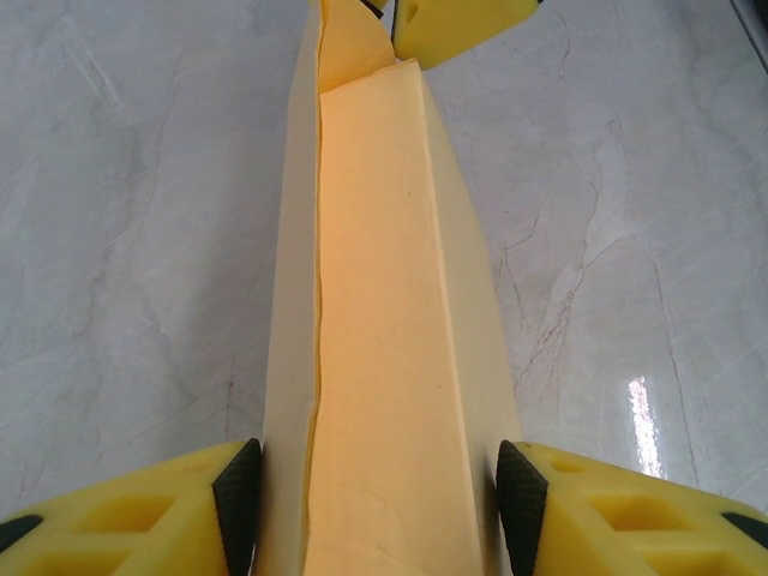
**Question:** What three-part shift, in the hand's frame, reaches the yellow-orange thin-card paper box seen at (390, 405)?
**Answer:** right by 2 millimeters, up by 16 millimeters, back by 1 millimeter

